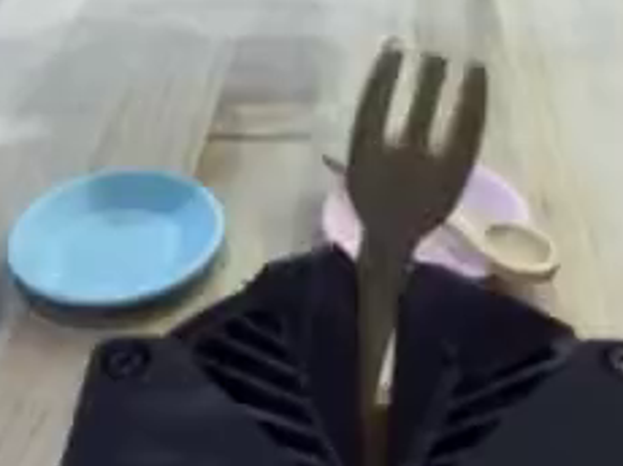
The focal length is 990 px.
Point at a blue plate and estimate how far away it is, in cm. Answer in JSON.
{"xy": [117, 237], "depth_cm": 37.7}
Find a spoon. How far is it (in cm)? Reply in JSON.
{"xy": [521, 250], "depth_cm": 35.4}
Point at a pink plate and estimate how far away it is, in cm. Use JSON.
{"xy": [491, 196], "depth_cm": 39.1}
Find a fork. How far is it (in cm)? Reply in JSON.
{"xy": [404, 180], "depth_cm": 18.9}
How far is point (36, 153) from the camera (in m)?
0.43
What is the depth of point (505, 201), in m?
0.39
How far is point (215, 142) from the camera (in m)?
0.44
